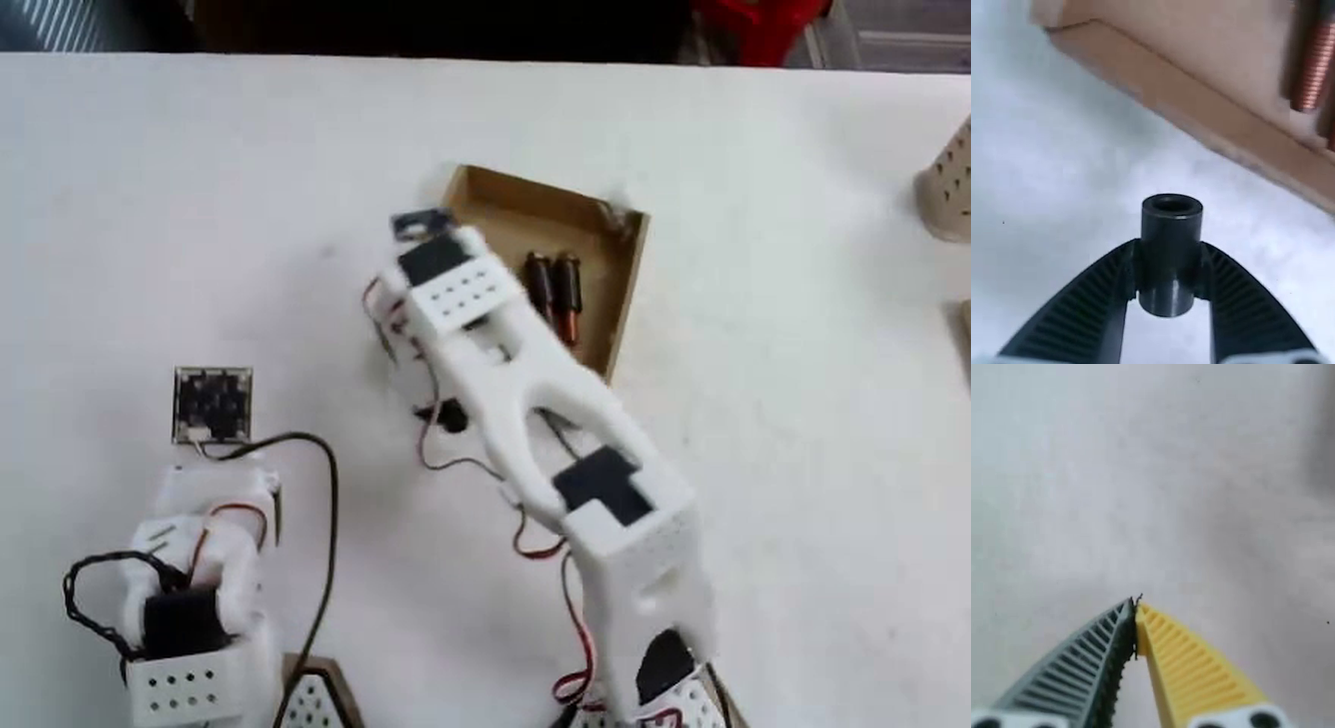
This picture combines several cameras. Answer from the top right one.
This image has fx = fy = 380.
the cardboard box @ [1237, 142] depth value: 10.8 cm.
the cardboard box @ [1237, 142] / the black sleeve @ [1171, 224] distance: 3.1 cm.
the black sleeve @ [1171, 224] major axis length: 4.1 cm.
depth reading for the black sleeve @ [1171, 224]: 11.4 cm.
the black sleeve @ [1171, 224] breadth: 1.9 cm.
